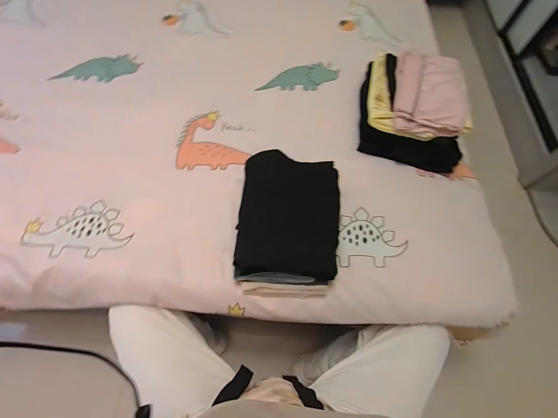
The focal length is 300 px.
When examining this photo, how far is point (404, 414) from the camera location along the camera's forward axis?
0.587 meters

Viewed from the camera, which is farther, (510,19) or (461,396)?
(510,19)

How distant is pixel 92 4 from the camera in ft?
3.291

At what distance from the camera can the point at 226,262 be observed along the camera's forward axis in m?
0.626

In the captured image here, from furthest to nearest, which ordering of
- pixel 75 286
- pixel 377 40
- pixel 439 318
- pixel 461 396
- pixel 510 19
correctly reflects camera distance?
pixel 510 19 > pixel 377 40 > pixel 461 396 > pixel 439 318 > pixel 75 286

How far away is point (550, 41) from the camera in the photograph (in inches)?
52.87

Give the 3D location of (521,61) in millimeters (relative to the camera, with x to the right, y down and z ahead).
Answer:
(1208, -739, 1474)

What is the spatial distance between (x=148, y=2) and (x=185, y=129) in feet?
1.949

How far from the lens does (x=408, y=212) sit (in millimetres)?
720

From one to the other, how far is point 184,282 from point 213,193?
0.217 metres

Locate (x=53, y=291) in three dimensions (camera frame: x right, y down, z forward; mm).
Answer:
(-459, 170, 604)

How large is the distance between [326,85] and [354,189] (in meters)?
0.357

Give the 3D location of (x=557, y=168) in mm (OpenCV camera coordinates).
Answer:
(1144, -167, 1216)

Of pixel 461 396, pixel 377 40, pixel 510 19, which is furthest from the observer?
pixel 510 19

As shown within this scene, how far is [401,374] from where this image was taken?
639 millimetres

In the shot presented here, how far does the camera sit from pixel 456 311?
650 mm

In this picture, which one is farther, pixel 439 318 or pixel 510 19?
pixel 510 19

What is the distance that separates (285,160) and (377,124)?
0.829ft

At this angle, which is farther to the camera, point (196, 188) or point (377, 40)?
point (377, 40)

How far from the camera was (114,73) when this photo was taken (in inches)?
35.36

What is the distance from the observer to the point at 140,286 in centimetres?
59.4

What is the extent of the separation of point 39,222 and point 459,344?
106.6cm

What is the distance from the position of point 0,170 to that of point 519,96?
7.174 feet
